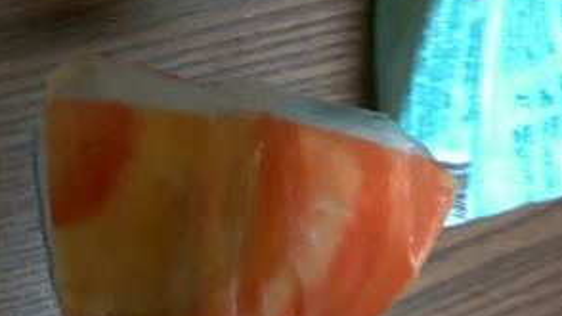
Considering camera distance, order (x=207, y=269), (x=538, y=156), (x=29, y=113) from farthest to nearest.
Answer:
1. (x=538, y=156)
2. (x=29, y=113)
3. (x=207, y=269)

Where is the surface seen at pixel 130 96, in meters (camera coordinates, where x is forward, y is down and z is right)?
(0.070, -0.007, -0.017)

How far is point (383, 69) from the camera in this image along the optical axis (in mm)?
170

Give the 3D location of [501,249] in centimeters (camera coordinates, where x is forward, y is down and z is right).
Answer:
(21.8, 3.0, 7.1)

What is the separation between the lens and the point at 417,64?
0.145 meters

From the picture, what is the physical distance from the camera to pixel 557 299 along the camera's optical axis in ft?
0.769

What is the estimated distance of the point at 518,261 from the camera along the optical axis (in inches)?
8.74

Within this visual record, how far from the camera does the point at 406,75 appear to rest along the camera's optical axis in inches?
5.96

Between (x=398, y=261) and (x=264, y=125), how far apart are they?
0.071 ft

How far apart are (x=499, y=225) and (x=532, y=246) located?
0.053 ft

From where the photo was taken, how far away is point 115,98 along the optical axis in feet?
0.225

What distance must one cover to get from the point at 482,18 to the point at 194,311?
0.107m

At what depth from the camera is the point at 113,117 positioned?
0.067m

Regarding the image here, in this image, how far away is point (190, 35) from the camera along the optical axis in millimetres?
159

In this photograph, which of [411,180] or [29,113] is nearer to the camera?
[411,180]

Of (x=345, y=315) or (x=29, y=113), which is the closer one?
(x=345, y=315)

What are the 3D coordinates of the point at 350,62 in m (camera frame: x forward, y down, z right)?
(0.175, -0.026, 0.018)

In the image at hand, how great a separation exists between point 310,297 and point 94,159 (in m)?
0.028

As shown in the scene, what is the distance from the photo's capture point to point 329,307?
2.73 inches

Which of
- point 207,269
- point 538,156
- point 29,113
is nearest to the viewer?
point 207,269

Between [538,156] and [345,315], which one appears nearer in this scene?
[345,315]

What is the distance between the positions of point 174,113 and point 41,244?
0.121 meters
